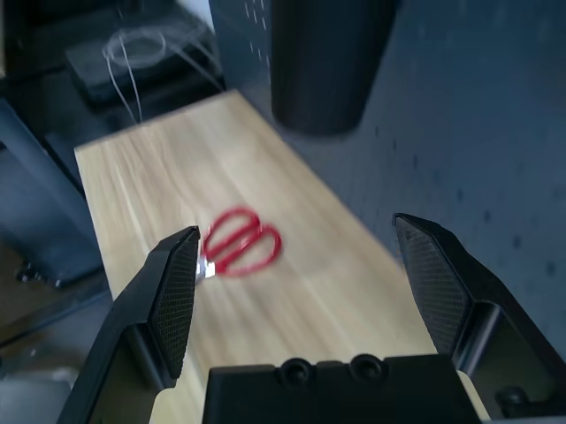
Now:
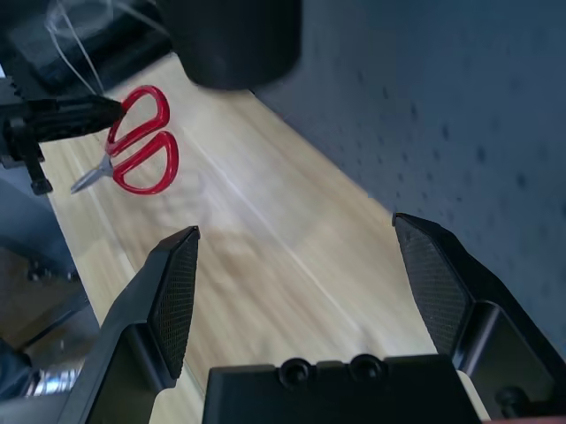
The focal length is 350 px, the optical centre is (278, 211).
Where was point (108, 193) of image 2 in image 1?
[145, 206]
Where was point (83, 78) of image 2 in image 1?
[126, 102]
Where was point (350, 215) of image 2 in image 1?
[362, 259]
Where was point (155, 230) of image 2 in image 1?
hidden
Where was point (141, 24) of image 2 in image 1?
[187, 65]
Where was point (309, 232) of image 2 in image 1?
[324, 269]
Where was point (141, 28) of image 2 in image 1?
[187, 68]
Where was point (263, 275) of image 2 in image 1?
[279, 299]
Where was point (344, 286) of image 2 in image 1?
[351, 320]
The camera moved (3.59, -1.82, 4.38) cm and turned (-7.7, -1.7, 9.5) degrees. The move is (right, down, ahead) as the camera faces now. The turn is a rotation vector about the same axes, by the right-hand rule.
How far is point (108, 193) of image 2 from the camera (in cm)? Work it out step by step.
In image 1: (145, 206)
Lens distortion: small
Without the rotation = (145, 206) rotated by (7.7, 1.7, -9.5) degrees = (153, 180)
Parallax in x = 153 − 108 = 45 px
Pixels from centre = 153 − 278 = -125 px
Depth = (focal length × move right − pixels from centre × move ahead) / parallax = (350 × 3.59 − (-125) × 4.38) / 45 = (1256.5 − (-547.5)) / 45 = 1804 / 45 = 40.1 cm
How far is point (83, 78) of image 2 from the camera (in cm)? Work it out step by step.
In image 1: (126, 102)
Lens distortion: small
Without the rotation = (126, 102) rotated by (7.7, 1.7, -9.5) degrees = (111, 77)
Parallax in x = 111 − 83 = 28 px
Pixels from centre = 111 − 278 = -167 px
Depth = (focal length × move right − pixels from centre × move ahead) / parallax = (350 × 3.59 − (-167) × 4.38) / 28 = (1256.5 − (-731.46)) / 28 = 1987.96 / 28 = 71.0 cm
